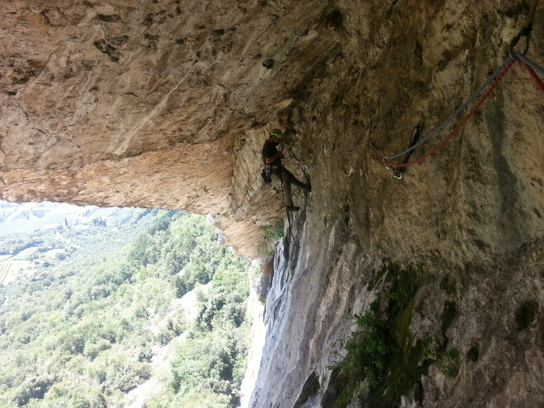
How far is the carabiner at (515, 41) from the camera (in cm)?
189.8
